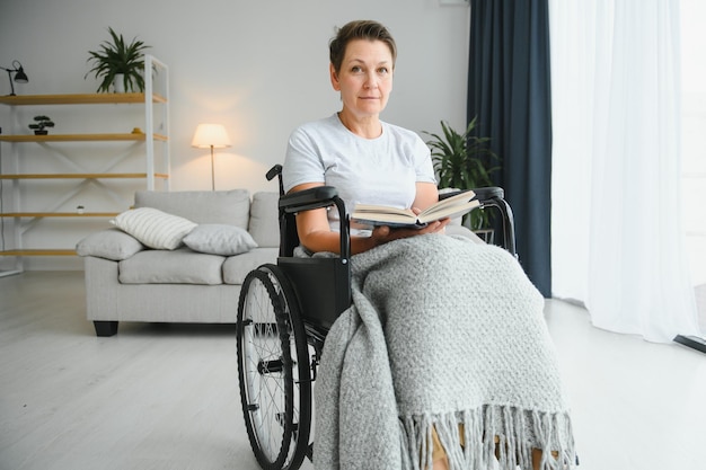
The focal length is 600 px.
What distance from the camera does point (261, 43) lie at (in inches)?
210

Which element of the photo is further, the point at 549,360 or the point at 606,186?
the point at 606,186

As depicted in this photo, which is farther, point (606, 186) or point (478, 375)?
point (606, 186)

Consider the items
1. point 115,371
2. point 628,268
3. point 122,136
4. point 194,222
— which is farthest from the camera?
point 122,136

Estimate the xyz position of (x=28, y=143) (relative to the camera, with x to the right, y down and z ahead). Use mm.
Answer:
(-3017, -850, 5586)

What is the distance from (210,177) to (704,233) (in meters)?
4.00

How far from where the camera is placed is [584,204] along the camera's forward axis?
3.58 metres

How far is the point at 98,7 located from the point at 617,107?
462 centimetres

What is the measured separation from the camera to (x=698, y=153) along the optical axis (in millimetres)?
2639

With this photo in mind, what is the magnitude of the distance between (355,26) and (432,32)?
13.2 feet

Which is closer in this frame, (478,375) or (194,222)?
(478,375)

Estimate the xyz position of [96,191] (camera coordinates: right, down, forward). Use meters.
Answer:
(-2.37, -0.41, 5.54)

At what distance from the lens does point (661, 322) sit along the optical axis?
2.70m

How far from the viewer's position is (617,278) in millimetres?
2930

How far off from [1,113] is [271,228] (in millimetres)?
3631

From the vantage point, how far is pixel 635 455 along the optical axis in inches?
61.9

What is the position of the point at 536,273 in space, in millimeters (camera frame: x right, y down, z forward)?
(1200, 251, 3932)

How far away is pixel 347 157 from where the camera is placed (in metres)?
1.43

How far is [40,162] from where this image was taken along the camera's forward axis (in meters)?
5.59

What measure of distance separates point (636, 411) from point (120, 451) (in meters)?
1.54

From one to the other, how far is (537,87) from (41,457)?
3485mm

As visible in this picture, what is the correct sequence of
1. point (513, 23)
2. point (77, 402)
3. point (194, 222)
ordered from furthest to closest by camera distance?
point (513, 23), point (194, 222), point (77, 402)

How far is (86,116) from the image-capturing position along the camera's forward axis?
5.53 m
